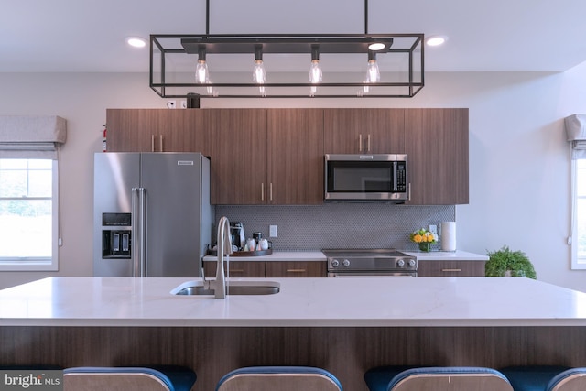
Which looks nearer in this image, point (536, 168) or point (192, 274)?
point (192, 274)

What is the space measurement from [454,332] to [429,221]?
2.40m

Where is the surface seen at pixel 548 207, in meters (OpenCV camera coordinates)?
(2.63, 0.12, 3.73)

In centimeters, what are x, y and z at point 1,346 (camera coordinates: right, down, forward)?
(-120, 62, 149)

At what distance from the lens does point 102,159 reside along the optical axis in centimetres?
303

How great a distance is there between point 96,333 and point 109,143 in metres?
2.36

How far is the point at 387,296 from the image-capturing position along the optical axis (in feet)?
5.42

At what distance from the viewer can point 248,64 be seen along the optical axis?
3.61 m

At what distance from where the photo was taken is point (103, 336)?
1484 millimetres

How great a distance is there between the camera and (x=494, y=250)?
374 cm

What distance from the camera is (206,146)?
343 cm

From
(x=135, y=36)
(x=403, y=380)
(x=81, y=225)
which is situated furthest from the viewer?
(x=81, y=225)

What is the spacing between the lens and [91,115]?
3742mm

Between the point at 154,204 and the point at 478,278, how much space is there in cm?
245

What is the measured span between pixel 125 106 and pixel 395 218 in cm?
301

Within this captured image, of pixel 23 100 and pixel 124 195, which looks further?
pixel 23 100

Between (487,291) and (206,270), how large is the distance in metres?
2.23

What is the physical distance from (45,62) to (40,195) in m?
1.33

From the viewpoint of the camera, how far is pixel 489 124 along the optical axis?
3.76 meters

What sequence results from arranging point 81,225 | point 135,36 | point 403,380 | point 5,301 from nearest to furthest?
point 403,380 → point 5,301 → point 135,36 → point 81,225

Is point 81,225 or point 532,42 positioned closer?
point 532,42

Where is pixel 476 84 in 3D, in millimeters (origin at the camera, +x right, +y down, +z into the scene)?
(1909, -1152, 3773)

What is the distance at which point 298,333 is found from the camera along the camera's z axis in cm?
151
